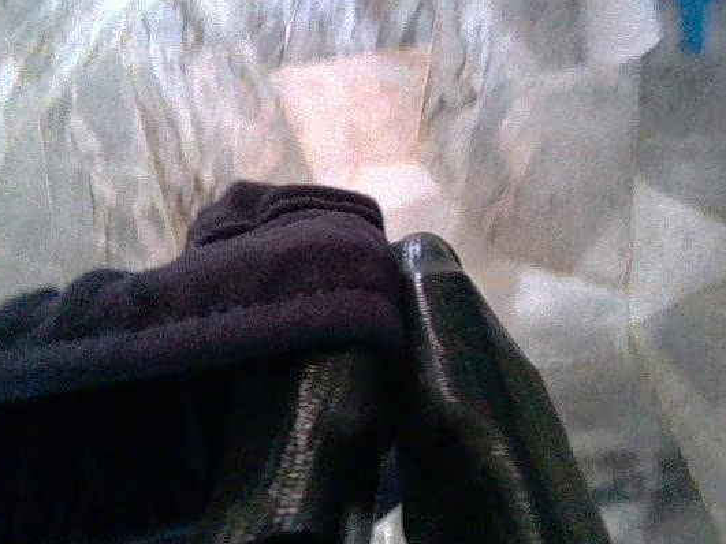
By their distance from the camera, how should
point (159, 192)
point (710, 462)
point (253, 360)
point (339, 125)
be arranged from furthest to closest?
1. point (159, 192)
2. point (339, 125)
3. point (710, 462)
4. point (253, 360)

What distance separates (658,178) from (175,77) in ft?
3.27

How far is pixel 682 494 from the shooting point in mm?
661

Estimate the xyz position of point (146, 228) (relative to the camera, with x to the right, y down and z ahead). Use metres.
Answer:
(-0.449, -0.090, 1.133)

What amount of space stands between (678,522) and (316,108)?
825 mm

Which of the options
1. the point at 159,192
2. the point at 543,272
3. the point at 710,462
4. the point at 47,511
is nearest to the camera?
the point at 47,511

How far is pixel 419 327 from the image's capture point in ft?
0.21

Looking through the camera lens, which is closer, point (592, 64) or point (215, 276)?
point (215, 276)

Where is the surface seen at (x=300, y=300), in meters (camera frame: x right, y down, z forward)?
(-0.007, 0.003, 0.063)

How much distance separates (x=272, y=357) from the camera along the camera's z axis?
61 mm

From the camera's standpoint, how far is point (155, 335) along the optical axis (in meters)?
0.07

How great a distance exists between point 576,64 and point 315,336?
0.88 meters

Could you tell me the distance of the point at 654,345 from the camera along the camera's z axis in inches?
27.69

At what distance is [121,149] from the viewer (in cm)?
123.4

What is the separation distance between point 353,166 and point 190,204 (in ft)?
1.20

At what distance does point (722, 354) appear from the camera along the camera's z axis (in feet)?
2.21

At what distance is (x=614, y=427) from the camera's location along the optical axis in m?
0.70

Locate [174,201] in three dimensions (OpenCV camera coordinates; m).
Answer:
(-0.386, -0.144, 1.114)

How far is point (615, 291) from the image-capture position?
2.401 ft

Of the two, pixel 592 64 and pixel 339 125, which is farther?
pixel 339 125

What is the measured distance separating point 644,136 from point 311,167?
533mm

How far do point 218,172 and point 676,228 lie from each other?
0.80 m

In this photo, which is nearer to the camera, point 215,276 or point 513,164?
point 215,276
